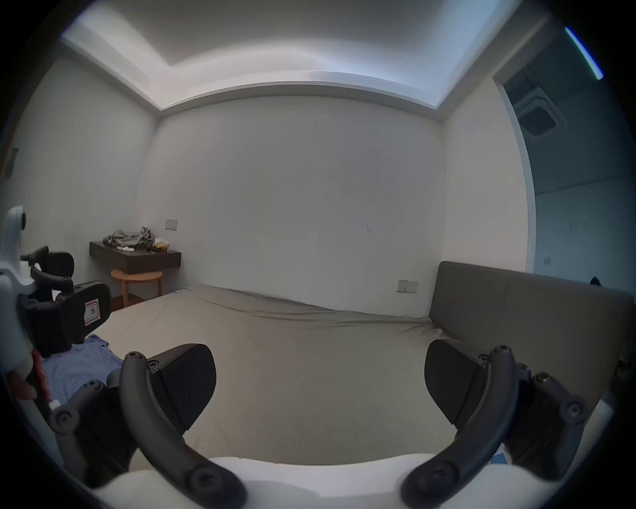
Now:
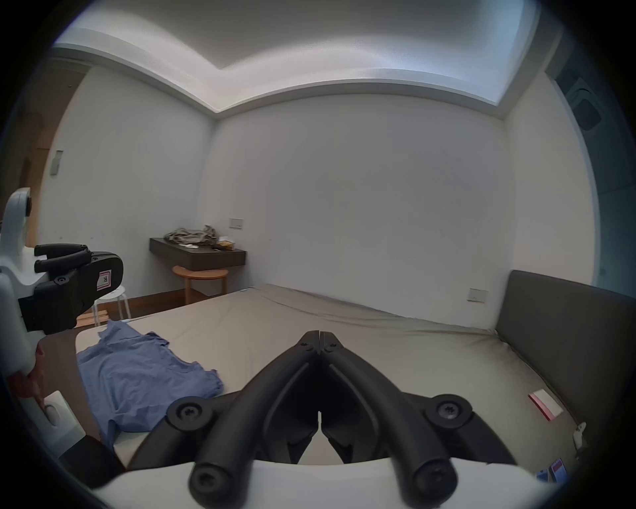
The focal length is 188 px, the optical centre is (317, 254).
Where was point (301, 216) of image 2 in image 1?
[232, 216]
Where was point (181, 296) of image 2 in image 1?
[122, 302]
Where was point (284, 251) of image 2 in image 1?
[216, 251]
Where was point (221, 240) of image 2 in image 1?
[156, 241]
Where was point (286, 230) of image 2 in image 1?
[218, 230]
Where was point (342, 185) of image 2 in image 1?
[271, 184]
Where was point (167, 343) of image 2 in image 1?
[107, 344]
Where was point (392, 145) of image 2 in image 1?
[322, 146]
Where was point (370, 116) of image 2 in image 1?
[305, 118]
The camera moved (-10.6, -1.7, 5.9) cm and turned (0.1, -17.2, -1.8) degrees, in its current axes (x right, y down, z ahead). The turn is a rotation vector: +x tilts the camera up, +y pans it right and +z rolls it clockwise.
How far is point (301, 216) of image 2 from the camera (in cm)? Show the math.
Same point in image 1: (232, 216)
Lens distortion: too large to triangulate
Depth by eye ≈ 151.1 cm
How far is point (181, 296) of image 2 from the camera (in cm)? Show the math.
Same point in image 1: (122, 302)
Lens distortion: too large to triangulate
Depth by eye ≈ 192.2 cm
